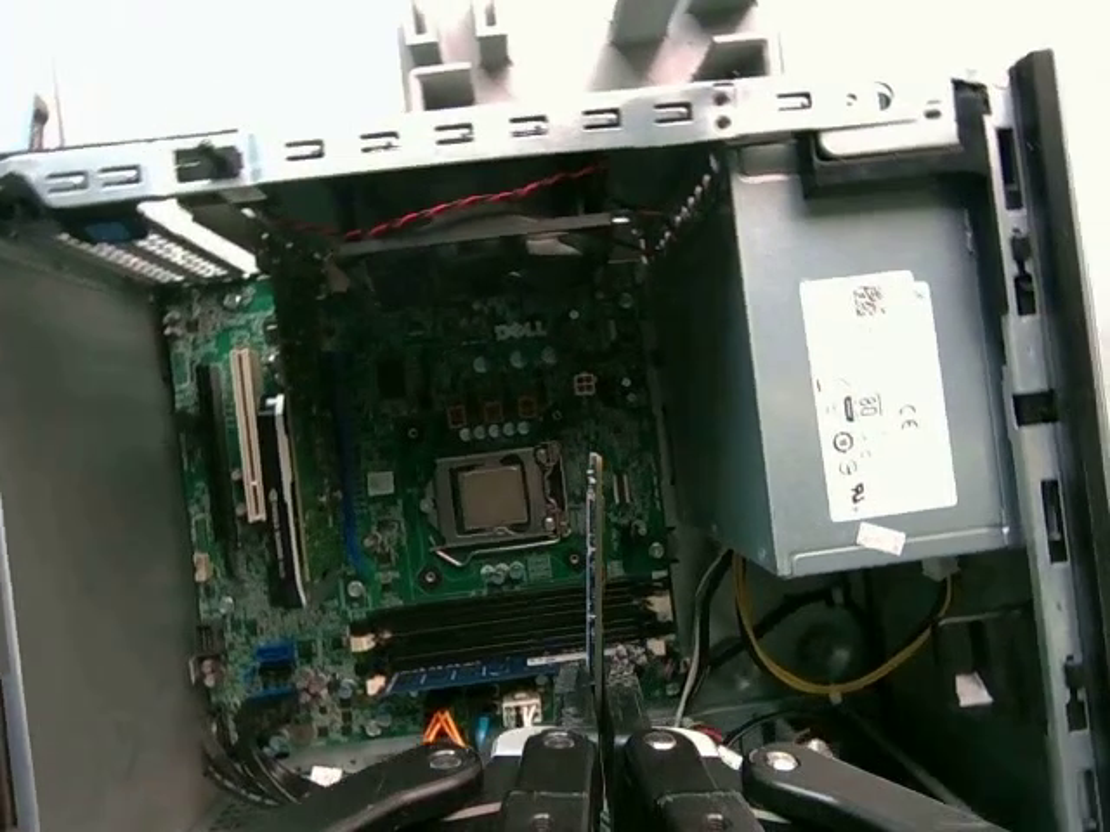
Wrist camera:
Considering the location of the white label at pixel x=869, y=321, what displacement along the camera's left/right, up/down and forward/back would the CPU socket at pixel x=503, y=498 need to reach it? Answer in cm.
12.7 cm to the right, then 7.1 cm up, then 13.0 cm back
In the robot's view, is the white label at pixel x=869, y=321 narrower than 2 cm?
nope
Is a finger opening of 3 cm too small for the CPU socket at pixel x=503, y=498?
yep
